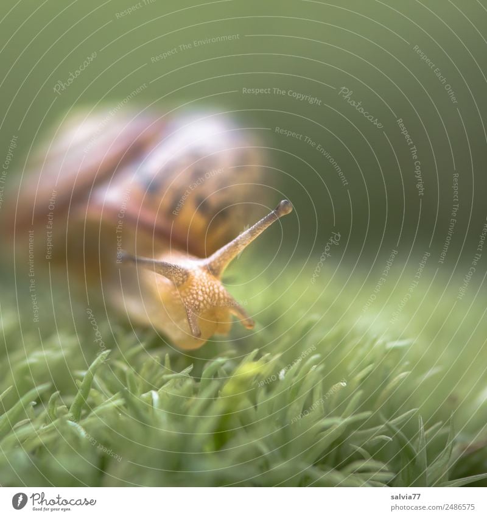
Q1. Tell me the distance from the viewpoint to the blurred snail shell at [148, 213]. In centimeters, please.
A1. 6.3

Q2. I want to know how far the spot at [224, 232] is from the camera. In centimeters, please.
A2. 6.6

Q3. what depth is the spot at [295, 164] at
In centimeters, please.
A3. 7.7

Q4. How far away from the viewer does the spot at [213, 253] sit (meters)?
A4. 0.064

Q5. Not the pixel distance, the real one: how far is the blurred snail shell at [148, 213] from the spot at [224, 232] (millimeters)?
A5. 6

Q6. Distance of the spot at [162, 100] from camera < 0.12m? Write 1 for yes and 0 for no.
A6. 1

